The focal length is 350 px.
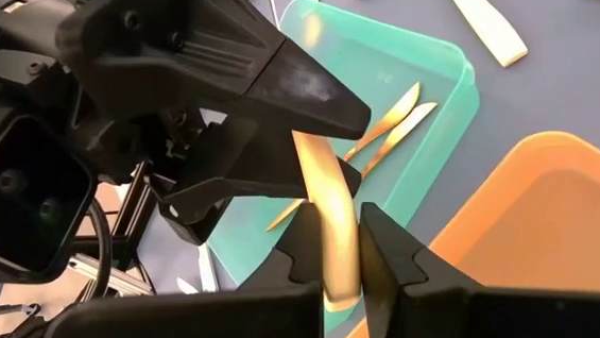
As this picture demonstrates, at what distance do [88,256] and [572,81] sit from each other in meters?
0.571

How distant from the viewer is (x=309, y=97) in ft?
0.331

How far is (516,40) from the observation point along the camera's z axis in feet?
0.755

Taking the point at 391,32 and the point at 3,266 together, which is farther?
the point at 391,32

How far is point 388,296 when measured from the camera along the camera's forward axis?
0.068 meters

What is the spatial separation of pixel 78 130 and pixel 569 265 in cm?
26.9

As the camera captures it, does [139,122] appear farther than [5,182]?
Yes

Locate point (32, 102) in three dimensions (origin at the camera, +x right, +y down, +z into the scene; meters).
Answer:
(-0.090, -0.022, 0.117)

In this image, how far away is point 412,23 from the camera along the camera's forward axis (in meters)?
0.297

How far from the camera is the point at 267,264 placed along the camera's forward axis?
0.217ft

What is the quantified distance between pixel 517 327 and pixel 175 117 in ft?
0.462

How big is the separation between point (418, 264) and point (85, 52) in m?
0.094

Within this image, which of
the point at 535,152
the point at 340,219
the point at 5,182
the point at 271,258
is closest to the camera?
the point at 271,258

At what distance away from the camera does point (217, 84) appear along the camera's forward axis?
98mm

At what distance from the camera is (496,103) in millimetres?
243

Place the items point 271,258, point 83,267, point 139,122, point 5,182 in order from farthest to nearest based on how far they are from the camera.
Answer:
point 83,267 → point 139,122 → point 5,182 → point 271,258

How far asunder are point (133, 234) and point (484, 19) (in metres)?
0.560

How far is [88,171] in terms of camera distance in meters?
0.138

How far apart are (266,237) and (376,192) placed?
152 mm

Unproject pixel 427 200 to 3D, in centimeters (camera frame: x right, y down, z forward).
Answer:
(10.3, 2.5, 27.2)

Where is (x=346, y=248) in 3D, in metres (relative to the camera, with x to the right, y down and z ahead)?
(0.012, 0.020, 0.087)

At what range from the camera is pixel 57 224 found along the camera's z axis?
0.424ft

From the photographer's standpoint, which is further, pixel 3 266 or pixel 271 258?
pixel 3 266
